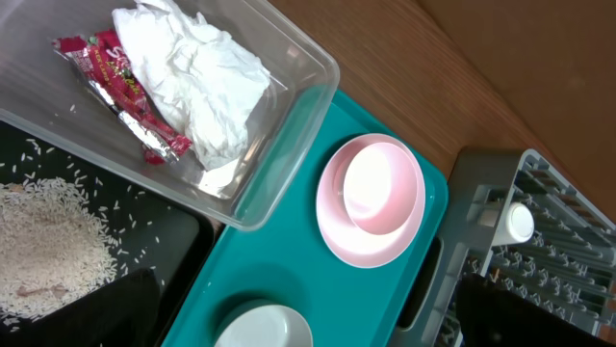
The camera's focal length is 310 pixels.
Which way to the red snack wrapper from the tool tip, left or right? left
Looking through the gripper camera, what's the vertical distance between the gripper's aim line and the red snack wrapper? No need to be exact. 45 mm up
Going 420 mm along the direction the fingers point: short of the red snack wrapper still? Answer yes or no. no
